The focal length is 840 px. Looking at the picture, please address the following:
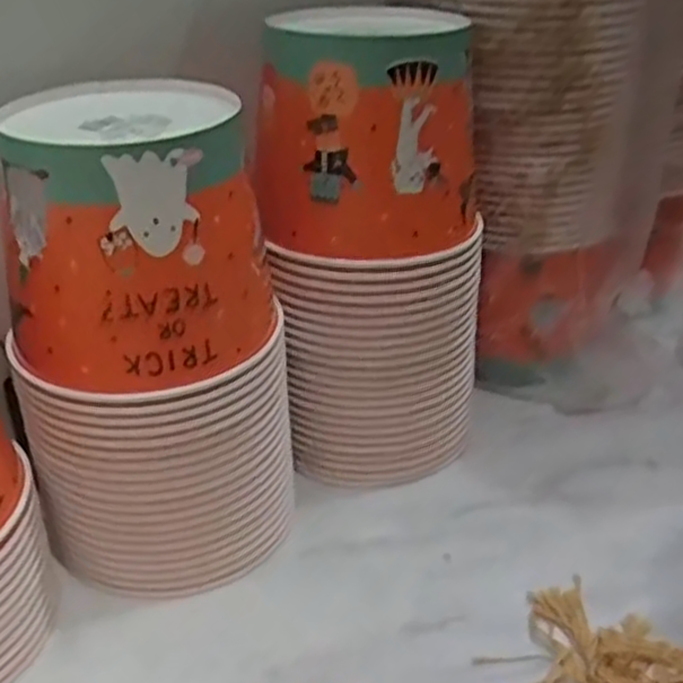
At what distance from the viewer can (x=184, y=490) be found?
490mm

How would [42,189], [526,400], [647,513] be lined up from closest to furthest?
[42,189]
[647,513]
[526,400]

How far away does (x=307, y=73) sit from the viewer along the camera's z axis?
0.499 m

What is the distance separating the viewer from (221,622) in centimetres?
50.7

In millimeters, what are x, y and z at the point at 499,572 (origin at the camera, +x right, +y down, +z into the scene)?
(100, 146, 533)

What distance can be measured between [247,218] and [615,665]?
31.3 cm

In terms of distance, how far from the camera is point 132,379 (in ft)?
1.474

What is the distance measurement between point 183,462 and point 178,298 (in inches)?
3.89

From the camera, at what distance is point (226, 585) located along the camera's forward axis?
52.7 cm

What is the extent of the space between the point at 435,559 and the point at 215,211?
261mm

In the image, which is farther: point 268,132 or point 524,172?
point 524,172

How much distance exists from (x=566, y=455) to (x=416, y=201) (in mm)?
234

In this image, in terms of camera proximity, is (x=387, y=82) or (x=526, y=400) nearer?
(x=387, y=82)

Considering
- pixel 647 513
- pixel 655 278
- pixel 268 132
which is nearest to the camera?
pixel 268 132

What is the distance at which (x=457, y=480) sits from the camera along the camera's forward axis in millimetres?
613

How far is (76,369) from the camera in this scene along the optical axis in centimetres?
45.2

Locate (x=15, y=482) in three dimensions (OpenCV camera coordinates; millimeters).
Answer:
(-177, 77, 457)

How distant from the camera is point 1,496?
1.460ft

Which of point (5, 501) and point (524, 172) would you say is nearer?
point (5, 501)

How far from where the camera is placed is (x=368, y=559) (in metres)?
0.543

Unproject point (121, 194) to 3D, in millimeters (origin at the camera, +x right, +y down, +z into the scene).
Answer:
(-107, -71, 410)

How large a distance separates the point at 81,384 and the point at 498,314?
351 mm

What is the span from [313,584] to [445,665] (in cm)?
10.0
